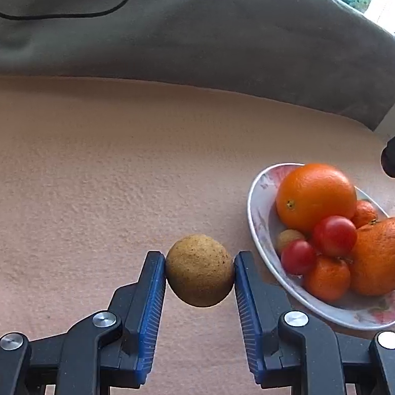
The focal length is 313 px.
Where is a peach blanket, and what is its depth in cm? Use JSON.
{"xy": [3, 197], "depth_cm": 19.9}
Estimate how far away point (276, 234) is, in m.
0.246
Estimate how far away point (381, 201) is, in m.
0.363
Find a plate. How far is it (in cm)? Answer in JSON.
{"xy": [259, 193], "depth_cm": 25.6}
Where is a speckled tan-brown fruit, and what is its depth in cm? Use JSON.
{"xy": [201, 270], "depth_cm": 11.1}
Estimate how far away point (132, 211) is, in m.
0.234
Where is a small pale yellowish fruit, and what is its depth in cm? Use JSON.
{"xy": [290, 237], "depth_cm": 23.0}
